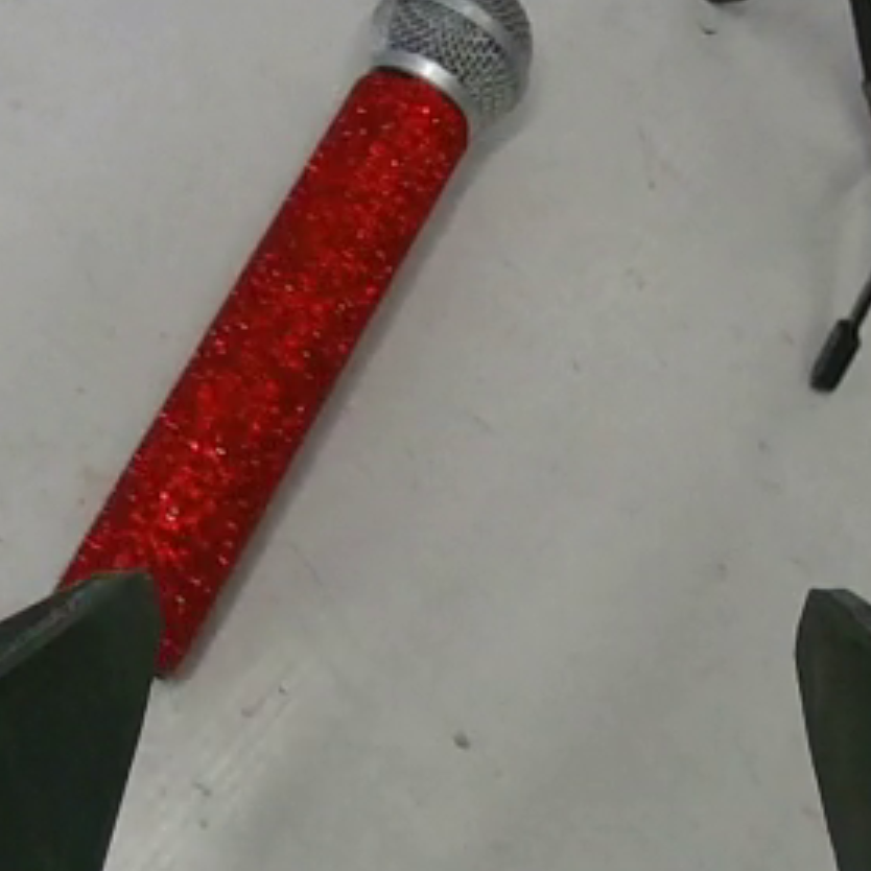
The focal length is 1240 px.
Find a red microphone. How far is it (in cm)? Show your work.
Position in the image: (283, 330)
Edge pixels: (240, 276), (358, 342)
Apparent size = sqrt((358 - 240)**2 + (342 - 276)**2) = 135 px
Actual size ~ 3.7 cm
Distance from the camera = focal length * actual size / apparent size = 1240 * 3.7 / 135 = 34.0 cm
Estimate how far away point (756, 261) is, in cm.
40.8
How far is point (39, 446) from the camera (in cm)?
35.7
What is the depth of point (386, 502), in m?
0.367
